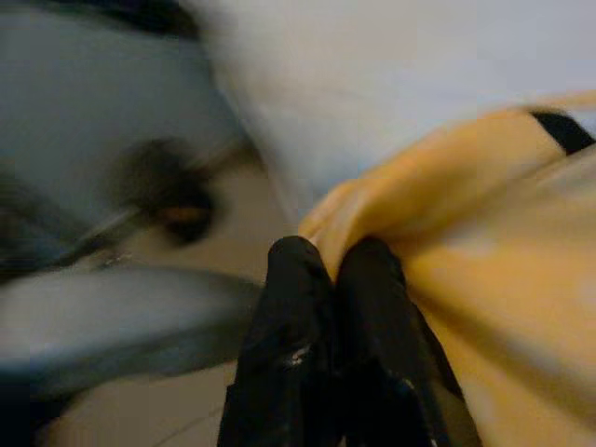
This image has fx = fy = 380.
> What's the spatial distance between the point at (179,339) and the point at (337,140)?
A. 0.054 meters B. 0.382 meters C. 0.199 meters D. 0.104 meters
C.
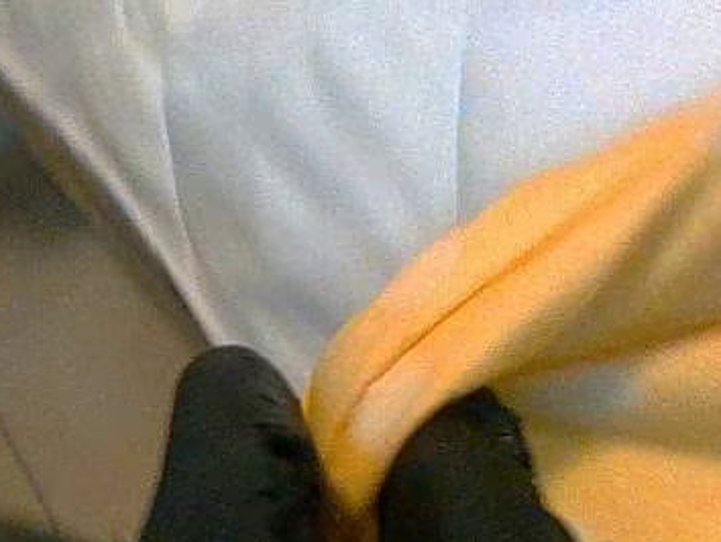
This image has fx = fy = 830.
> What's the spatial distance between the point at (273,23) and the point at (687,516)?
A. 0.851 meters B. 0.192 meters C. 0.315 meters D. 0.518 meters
B.
